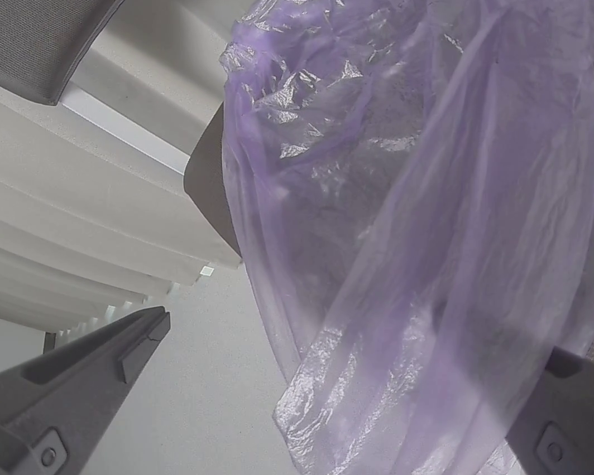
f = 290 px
**Taking the spot at pixel [68, 251] as the closer one, how much farther is the spot at pixel [179, 388]? Give it in mm.**
~158 millimeters

**So how far away from us is the spot at pixel [253, 374] in this picture? Give it in mm.**
~711 millimeters

**depth check: the spot at pixel [74, 252] vs the spot at pixel [46, 63], which is farther**
the spot at pixel [74, 252]

